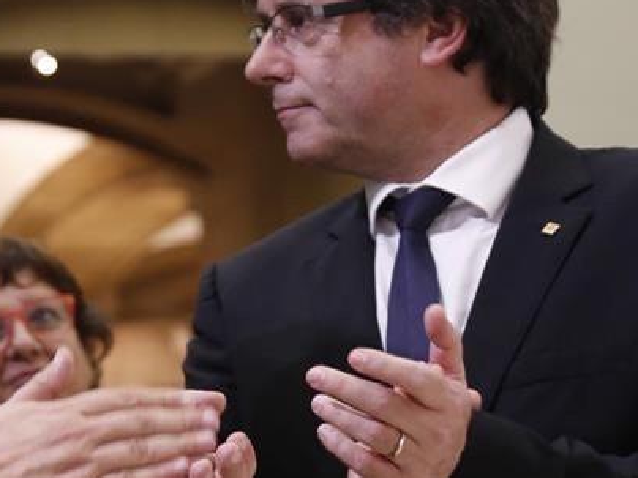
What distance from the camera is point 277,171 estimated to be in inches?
433

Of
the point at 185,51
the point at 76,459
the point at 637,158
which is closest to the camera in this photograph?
the point at 76,459

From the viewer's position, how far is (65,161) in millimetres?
16059

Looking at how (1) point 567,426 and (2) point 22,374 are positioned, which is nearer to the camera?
(1) point 567,426

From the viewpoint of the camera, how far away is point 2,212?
16.8m

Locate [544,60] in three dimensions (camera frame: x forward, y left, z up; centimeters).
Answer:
(282, -26, 21)

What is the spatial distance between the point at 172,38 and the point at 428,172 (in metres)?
6.61

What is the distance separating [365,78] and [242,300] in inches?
11.4

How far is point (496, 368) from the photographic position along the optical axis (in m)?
2.47

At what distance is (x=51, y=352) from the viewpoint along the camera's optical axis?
386 cm

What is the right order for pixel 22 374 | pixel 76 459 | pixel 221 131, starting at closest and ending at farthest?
pixel 76 459
pixel 22 374
pixel 221 131

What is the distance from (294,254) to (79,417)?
2.91 feet

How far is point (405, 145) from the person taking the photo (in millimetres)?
2692

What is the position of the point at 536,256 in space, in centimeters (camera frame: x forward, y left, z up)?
(252, -23, -2)

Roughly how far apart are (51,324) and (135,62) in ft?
26.7

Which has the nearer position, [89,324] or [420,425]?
[420,425]

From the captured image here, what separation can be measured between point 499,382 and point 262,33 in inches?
23.4

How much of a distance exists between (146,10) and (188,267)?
916cm

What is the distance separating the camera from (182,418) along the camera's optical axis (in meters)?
1.90

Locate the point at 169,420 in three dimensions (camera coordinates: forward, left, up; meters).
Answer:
(1.89, 0.12, -0.15)

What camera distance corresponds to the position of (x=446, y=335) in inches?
83.8

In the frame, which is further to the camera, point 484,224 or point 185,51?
point 185,51

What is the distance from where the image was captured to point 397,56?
269 centimetres
